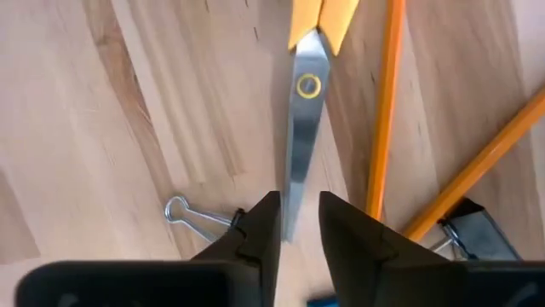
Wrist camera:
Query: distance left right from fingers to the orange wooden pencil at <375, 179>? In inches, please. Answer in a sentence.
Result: It's 1.4 inches right.
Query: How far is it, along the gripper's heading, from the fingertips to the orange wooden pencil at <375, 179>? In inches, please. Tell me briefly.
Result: 0.9 inches forward.
